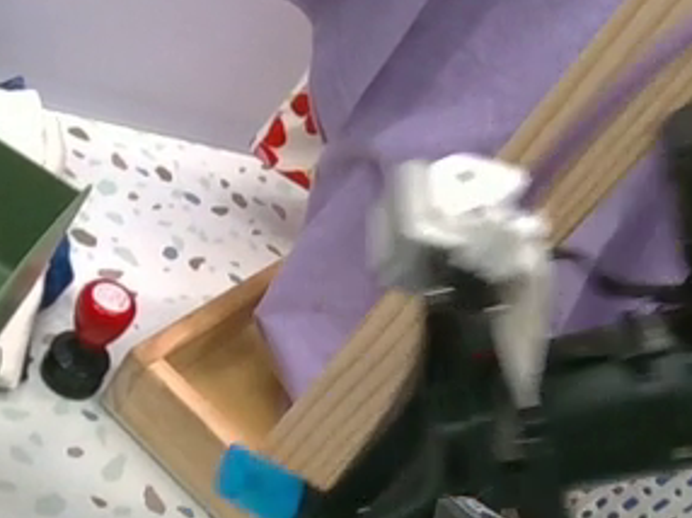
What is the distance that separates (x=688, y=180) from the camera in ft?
0.969

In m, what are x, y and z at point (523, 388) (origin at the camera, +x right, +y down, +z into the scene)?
(0.059, 0.044, 0.326)

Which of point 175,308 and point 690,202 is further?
point 175,308

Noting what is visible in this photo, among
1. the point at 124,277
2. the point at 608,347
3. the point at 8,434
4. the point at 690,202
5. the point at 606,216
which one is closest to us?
the point at 690,202

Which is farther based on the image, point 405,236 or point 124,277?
point 124,277

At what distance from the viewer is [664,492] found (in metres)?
0.600

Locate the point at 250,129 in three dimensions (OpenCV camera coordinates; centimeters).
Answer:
(-9.0, -11.8, 88.6)

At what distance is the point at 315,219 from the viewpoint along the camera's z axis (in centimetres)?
60.0

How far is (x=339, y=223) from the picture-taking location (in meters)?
0.590

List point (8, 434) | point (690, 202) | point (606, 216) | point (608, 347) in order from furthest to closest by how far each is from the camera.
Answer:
point (606, 216) > point (8, 434) > point (608, 347) > point (690, 202)

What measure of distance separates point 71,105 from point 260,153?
0.174 m

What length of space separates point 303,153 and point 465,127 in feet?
0.803

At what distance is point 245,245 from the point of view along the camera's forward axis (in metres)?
0.784

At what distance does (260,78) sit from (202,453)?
0.409 m

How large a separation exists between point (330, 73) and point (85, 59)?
1.034 ft

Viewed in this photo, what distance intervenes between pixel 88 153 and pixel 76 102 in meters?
0.068

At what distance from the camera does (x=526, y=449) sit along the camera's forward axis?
32.9 cm

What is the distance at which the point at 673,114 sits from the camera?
12.36 inches

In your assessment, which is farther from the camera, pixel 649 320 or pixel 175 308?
pixel 175 308

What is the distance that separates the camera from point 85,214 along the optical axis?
705 mm

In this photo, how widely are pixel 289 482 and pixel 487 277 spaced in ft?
0.459

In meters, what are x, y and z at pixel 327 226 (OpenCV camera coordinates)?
(-0.013, -0.019, 0.594)

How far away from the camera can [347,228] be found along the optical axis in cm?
58.8
